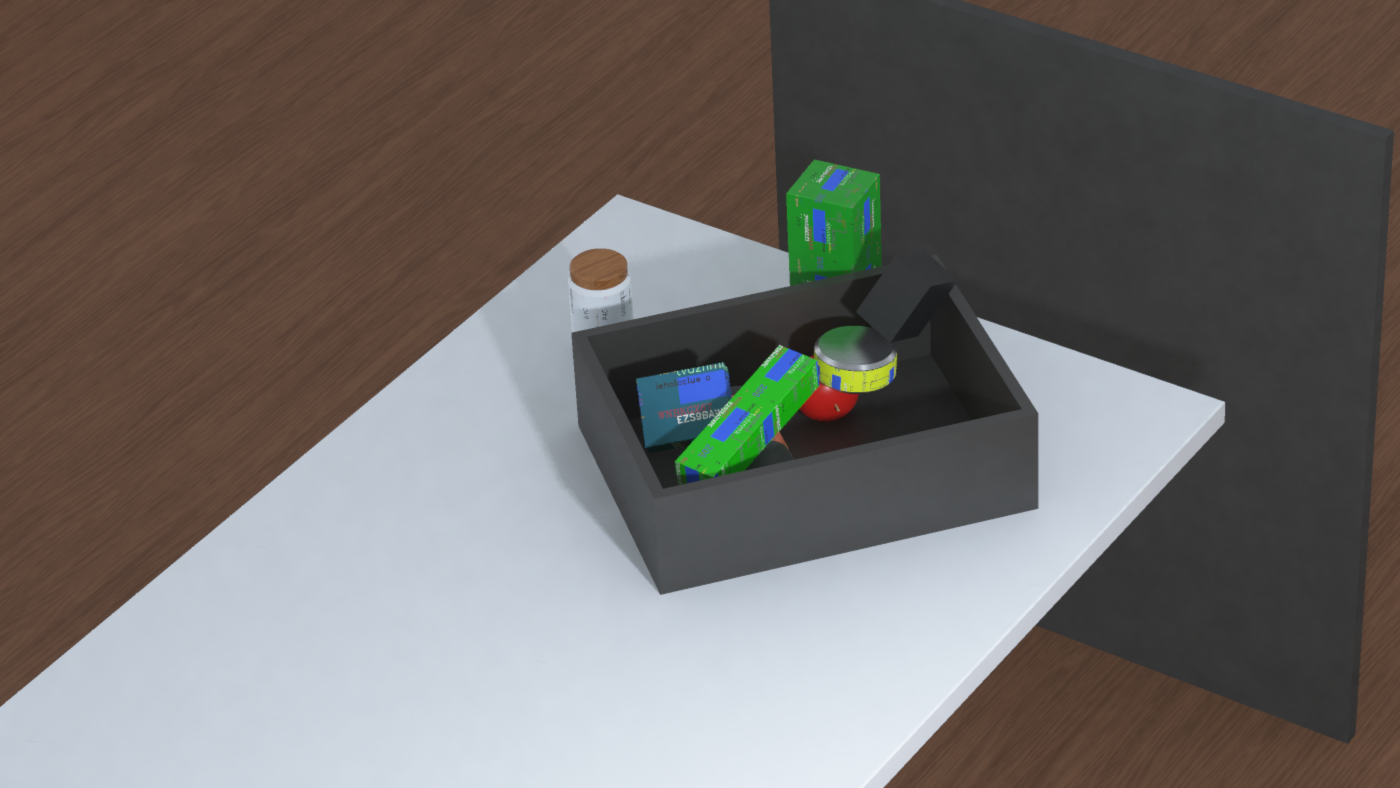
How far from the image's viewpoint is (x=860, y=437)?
431.7 cm

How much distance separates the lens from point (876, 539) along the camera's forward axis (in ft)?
13.680

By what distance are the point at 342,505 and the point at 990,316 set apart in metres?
1.010

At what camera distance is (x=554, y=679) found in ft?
13.216

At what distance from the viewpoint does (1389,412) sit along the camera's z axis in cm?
551.0

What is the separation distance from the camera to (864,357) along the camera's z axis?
13.937ft

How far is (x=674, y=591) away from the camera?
4.129m

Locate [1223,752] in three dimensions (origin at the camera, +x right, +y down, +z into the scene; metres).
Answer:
(0.627, 0.429, 4.978)

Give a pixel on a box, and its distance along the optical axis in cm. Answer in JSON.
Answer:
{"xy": [750, 417], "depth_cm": 416.1}

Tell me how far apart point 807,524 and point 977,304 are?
0.884 metres

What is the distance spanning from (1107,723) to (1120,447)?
82.0cm

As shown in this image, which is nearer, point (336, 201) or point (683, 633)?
point (683, 633)

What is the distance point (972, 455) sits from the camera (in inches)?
163.20

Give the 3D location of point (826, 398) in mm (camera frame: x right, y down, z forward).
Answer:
(131, 5, 4298)

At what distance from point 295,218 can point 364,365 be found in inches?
15.39

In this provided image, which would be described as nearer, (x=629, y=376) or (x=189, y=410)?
(x=629, y=376)

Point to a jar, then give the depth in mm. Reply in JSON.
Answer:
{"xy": [599, 289], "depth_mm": 4376}

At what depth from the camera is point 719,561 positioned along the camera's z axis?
412.5cm

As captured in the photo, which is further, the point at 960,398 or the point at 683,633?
the point at 960,398
